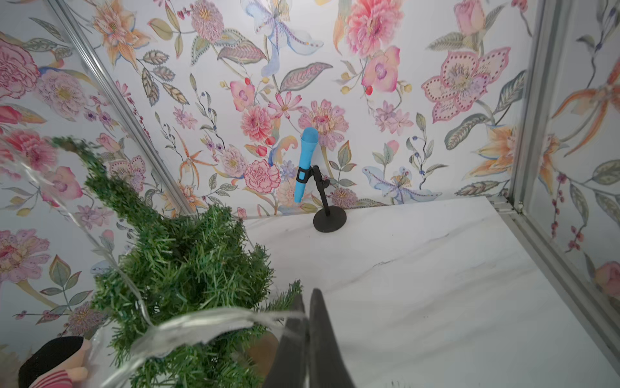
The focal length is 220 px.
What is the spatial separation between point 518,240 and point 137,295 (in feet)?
2.316

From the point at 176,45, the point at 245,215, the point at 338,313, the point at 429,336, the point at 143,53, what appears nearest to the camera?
the point at 429,336

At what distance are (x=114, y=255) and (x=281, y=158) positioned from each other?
0.672 m

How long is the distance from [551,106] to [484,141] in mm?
126

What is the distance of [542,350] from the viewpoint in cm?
32.8

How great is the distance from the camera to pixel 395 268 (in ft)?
1.678

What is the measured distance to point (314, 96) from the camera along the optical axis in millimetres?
611

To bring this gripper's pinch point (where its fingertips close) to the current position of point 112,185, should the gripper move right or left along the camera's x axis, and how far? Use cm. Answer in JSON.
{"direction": "left", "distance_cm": 19.7}

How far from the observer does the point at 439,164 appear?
61.3cm

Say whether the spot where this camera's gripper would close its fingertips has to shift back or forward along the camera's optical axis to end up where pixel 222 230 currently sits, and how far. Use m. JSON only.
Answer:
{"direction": "forward", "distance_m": 0.191}

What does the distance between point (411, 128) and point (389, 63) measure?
0.166 metres

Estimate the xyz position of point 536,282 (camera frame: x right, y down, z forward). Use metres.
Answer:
(0.435, 0.167, 0.401)

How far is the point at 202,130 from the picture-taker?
76.9cm

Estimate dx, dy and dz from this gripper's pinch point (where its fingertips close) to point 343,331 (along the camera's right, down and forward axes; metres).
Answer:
(0.081, 0.223, 0.340)

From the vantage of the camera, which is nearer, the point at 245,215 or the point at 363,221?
the point at 363,221

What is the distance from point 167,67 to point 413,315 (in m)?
0.912

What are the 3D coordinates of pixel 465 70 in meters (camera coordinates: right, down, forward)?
(0.375, -0.246, 0.497)

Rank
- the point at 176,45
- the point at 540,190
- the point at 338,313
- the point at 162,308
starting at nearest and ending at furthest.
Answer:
the point at 162,308, the point at 338,313, the point at 540,190, the point at 176,45

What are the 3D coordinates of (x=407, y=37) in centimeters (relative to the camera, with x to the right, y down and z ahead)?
(23.9, -31.7, 49.4)

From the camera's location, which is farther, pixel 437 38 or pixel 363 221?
pixel 363 221

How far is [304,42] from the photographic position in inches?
21.74

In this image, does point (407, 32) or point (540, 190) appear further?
point (540, 190)

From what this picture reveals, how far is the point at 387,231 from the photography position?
61.1 centimetres

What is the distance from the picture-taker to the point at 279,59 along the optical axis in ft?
1.929

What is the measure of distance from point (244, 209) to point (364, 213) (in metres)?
0.497

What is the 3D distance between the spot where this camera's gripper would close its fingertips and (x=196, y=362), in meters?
0.234

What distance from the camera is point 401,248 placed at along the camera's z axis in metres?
0.550
